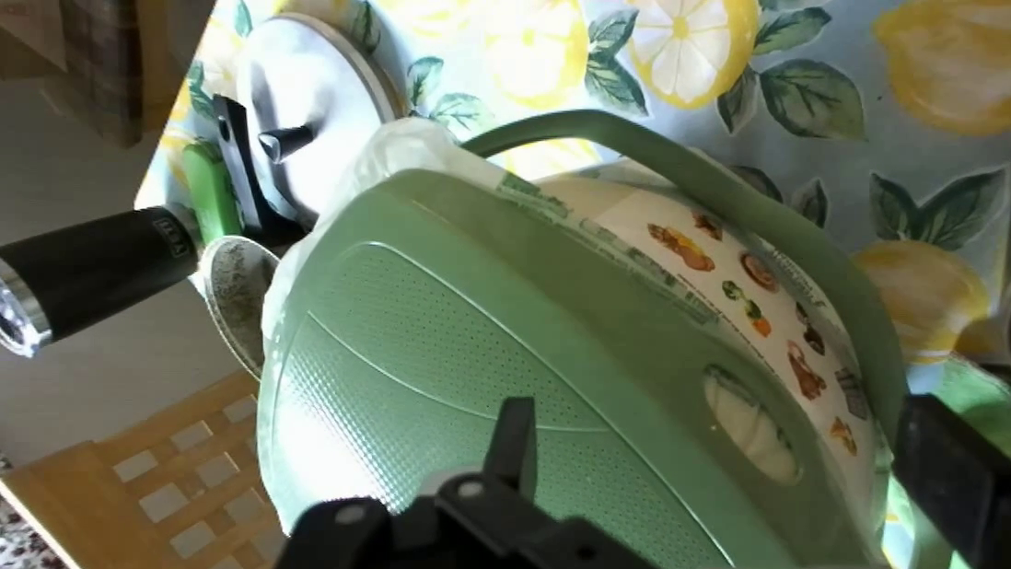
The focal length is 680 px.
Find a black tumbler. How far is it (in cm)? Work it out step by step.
Location: (84, 270)
Edge pixels: (79, 224), (108, 316)
Span in pixels = sqrt((108 - 79)^2 + (316 - 224)^2) = 96 px
True span: about 8.4 cm
Distance from the camera = focal length * true span / span in pixels = 680 * 8.4 / 96 = 59.5 cm
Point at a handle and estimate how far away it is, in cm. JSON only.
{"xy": [702, 178], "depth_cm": 28.3}
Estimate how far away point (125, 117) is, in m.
1.302
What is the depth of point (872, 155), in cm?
31.8
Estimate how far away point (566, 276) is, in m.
0.203
